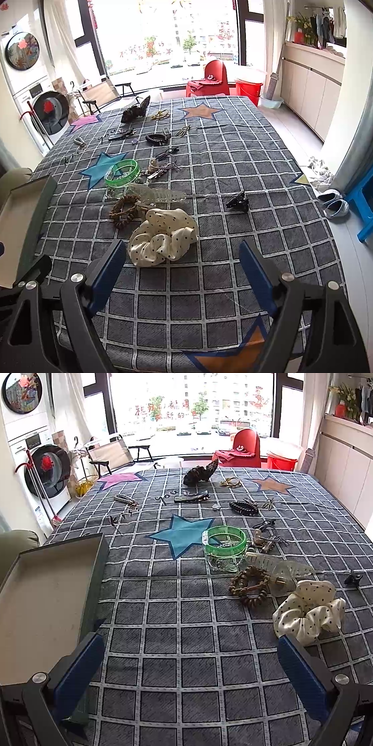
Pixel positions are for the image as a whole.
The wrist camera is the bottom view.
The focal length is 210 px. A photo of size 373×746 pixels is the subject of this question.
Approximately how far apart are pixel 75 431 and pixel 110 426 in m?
0.390

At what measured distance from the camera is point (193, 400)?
1.673 metres

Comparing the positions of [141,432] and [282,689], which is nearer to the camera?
[282,689]

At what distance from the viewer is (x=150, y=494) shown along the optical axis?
0.512 metres

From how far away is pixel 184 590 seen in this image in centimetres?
27.7

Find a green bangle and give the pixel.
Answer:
(226,542)

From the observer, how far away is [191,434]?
1931 mm

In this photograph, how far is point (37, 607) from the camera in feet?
0.849

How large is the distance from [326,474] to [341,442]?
0.412 m

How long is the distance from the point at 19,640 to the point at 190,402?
230.2 centimetres

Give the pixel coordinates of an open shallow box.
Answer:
(37, 607)

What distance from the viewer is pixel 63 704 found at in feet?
0.182

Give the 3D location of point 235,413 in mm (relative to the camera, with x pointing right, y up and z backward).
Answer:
(504, 1558, -1736)

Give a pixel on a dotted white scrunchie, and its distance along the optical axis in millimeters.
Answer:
[309,610], 217 millimeters

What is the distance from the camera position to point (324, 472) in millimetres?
1652

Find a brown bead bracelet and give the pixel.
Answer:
(249, 585)

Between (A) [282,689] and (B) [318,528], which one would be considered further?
(B) [318,528]

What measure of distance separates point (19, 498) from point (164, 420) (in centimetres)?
163.1

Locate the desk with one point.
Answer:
(187, 681)

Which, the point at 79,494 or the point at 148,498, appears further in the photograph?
the point at 79,494

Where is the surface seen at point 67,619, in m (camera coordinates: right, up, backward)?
(-0.167, -0.081, -0.244)

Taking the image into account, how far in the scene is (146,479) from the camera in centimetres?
60.4
